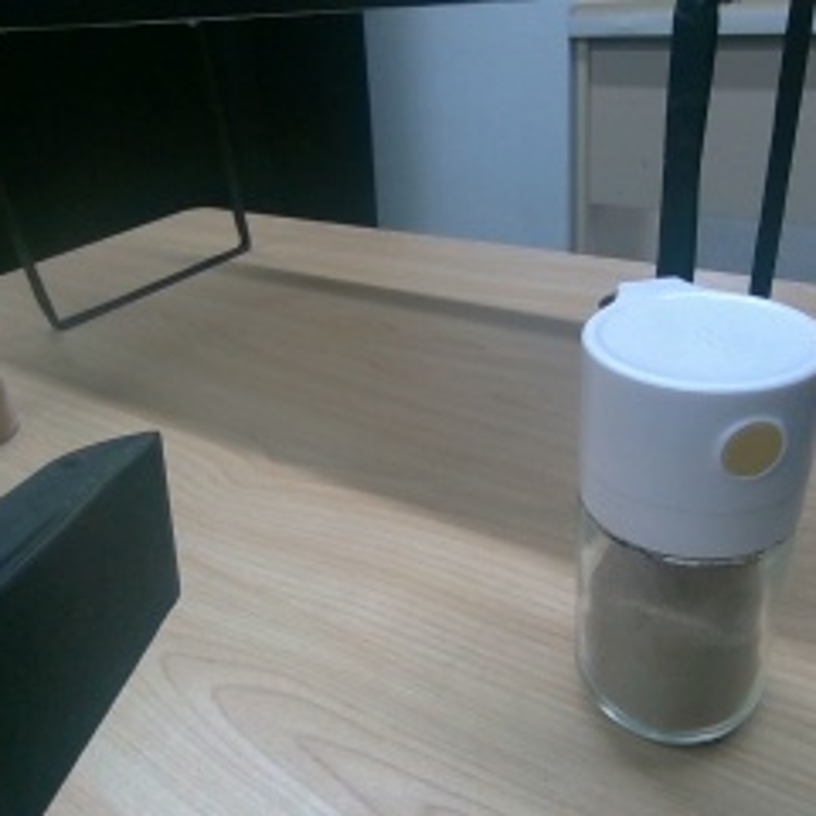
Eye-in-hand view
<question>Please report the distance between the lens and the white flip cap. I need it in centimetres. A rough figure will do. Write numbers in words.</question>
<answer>twenty-two centimetres</answer>
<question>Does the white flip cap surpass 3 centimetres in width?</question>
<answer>yep</answer>
